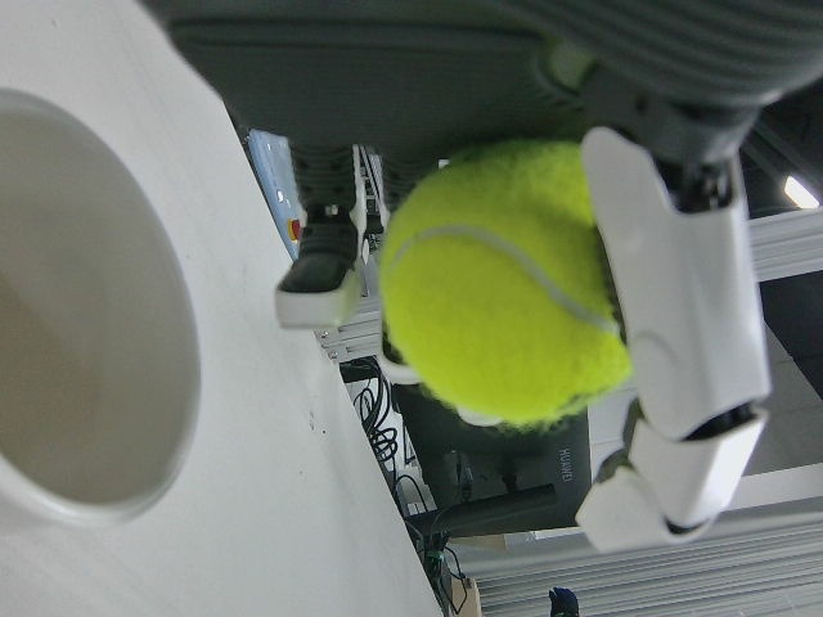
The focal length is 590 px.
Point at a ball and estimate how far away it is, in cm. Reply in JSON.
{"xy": [509, 297], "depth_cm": 9.8}
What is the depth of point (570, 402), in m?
0.10
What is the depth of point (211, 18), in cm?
8.0
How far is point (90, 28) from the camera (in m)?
0.32
